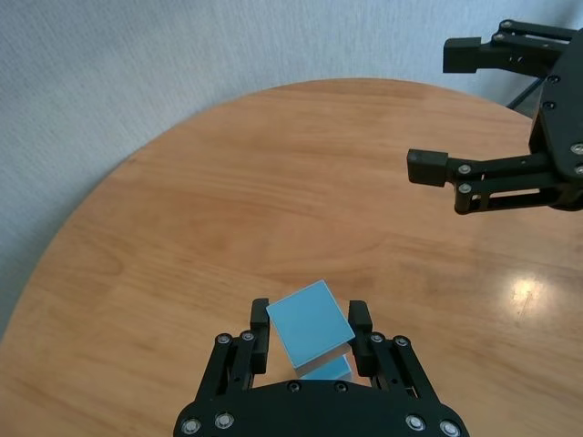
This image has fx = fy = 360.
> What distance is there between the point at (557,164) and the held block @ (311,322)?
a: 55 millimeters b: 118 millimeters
b
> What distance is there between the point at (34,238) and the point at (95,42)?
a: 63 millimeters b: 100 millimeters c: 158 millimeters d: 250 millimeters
d
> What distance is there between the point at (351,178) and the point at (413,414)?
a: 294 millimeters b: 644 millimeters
a
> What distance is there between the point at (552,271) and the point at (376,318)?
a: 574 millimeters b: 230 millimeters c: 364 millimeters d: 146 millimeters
d
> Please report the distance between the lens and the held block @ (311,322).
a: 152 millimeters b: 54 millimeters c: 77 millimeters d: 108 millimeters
a
